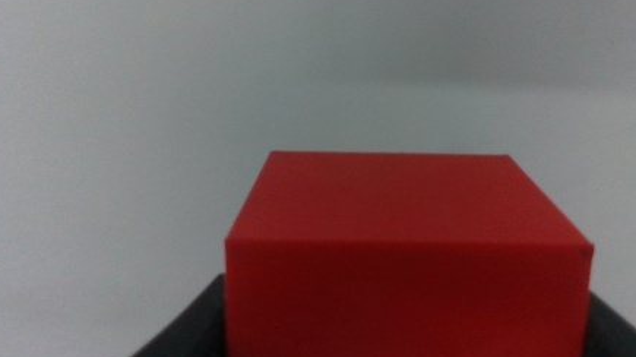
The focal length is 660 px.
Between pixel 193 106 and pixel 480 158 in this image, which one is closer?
pixel 480 158

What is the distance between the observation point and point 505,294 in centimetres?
9.2

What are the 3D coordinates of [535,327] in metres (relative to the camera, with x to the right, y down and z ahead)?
(0.031, 0.021, 0.094)

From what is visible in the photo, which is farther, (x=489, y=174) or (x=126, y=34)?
(x=126, y=34)

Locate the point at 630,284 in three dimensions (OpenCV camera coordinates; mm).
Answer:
(101, 34, 212)

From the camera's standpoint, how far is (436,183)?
0.12 m

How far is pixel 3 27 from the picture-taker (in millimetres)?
188

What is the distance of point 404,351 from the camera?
0.306 feet

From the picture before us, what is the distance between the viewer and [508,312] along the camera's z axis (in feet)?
0.30

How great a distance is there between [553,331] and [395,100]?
112mm

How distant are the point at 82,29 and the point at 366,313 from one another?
0.14 meters

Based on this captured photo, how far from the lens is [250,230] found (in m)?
0.09

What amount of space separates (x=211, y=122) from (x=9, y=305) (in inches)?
3.27

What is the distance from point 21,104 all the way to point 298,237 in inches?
5.34

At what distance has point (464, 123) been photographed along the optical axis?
0.20m

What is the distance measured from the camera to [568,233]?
96 mm

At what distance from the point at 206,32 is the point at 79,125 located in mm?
46

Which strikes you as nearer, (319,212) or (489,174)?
(319,212)

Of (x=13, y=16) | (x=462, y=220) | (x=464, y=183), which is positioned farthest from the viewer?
(x=13, y=16)

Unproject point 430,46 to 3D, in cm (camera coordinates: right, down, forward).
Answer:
(3.3, -3.9, 19.2)

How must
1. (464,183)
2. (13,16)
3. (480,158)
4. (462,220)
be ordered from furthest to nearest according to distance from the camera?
1. (13,16)
2. (480,158)
3. (464,183)
4. (462,220)

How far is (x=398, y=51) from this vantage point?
7.58 inches
